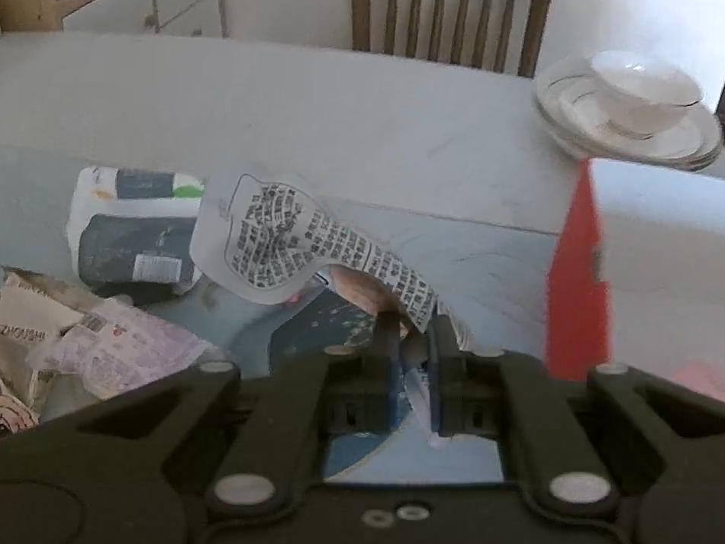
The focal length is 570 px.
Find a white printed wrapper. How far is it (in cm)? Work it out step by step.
Location: (263, 235)
Endpoints: (196, 226), (403, 261)
Apparent size = sqrt((403 - 196)^2 + (261 - 226)^2) = 210 px
True size ≈ 5.6 cm
Depth = focal length * true size / apparent size = 570 * 5.6 / 210 = 15.2 cm
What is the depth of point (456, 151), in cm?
54.5
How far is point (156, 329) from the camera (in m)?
0.302
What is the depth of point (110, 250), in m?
0.349
